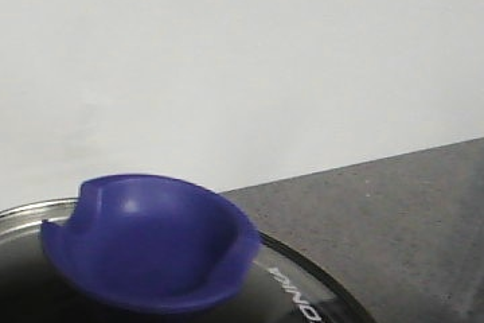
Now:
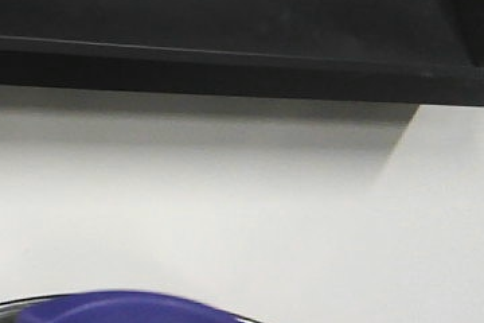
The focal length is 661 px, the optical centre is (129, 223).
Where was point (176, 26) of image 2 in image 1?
out of view
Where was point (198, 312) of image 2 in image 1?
moved
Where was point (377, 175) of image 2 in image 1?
out of view
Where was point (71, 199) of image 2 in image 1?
out of view
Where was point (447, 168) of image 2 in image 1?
out of view
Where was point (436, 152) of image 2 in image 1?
out of view
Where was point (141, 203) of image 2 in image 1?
out of view
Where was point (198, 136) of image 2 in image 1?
out of view
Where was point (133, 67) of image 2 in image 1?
out of view
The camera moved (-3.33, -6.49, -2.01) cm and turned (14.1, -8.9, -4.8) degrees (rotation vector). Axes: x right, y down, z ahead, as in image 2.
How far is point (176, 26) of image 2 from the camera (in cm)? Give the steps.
Same point in image 1: out of view, so can't triangulate
Depth ~ 33.3 cm
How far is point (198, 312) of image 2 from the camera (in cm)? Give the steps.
Same point in image 1: it moved, so can't triangulate
Depth ~ 11.8 cm
